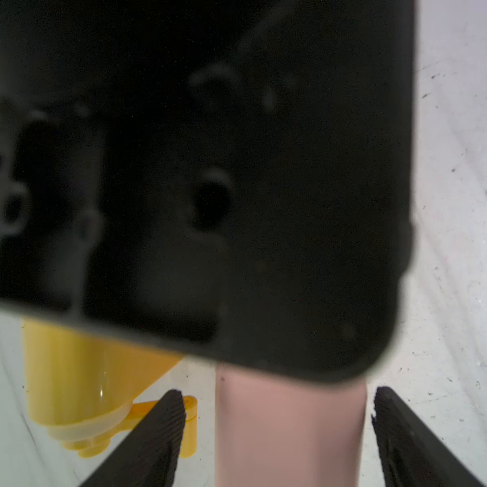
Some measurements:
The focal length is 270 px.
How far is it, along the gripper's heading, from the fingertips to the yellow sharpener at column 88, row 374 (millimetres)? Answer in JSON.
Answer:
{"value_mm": 15}
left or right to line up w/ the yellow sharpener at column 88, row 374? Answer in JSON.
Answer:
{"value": "left"}
